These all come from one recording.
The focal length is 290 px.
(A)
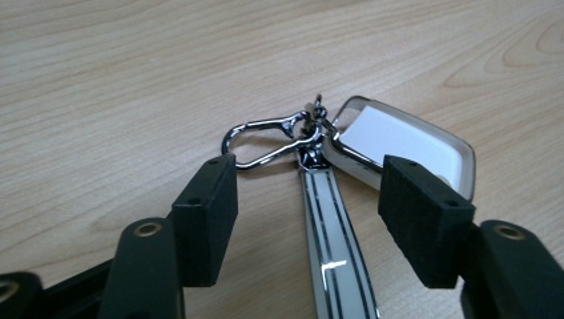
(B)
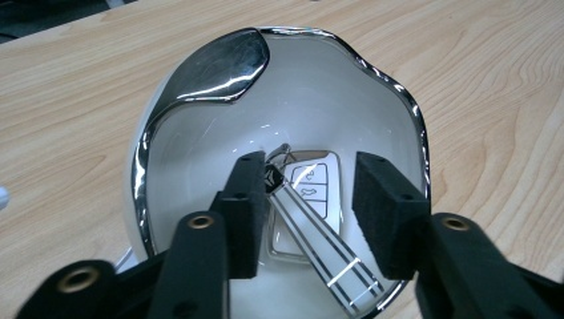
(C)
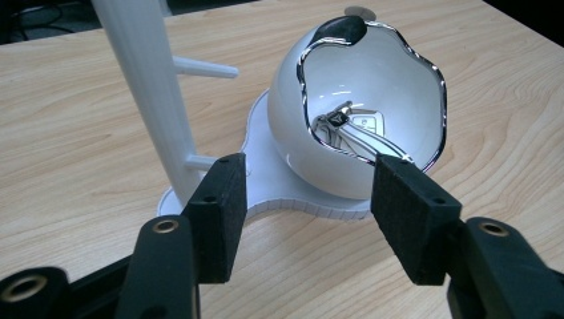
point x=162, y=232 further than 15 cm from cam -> No.
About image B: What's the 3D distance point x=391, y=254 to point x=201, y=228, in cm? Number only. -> 5
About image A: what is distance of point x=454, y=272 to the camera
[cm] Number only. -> 8
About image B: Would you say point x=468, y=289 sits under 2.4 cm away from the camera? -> No.
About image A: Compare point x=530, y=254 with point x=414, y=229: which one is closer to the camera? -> point x=530, y=254
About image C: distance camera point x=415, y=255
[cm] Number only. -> 8
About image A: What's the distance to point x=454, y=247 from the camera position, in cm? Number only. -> 7
